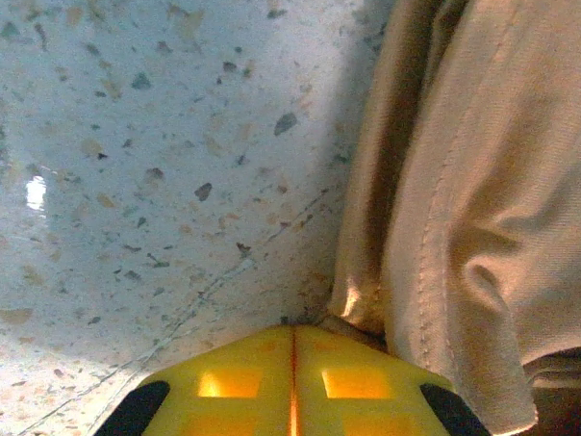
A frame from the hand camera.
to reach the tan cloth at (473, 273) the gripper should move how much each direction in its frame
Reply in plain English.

4.1 centimetres to the right, 2.1 centimetres up and 0.2 centimetres forward in the gripper frame.

